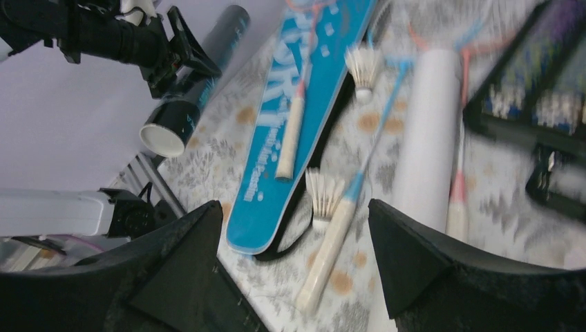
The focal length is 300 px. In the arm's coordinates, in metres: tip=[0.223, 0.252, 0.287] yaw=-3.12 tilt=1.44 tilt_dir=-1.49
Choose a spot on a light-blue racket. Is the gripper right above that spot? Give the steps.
Light-blue racket: at (332, 242)
Where the gripper would land: (399, 290)
Offset right in the picture ≈ -0.073 m
Offset up in the picture ≈ 0.065 m
Picture right, in the arm's axes = (cos(yaw), sin(yaw)) = (cos(-3.12), sin(-3.12)) = (-1.000, -0.022)
Picture up, in the arm's axes = (-sin(yaw), cos(yaw)) = (0.022, -1.000)
Move = offset right × picture right + offset up × picture up = -0.073 × (-1.000, -0.022) + 0.065 × (0.022, -1.000) = (0.074, -0.063) m
New position = tip + move = (0.223, 0.252) + (0.074, -0.063) = (0.297, 0.189) m
Length of the move = √(0.074² + (-0.063)²) = 0.097 m
Lined up (within 0.02 m)? 0.097 ≥ 0.02, so no
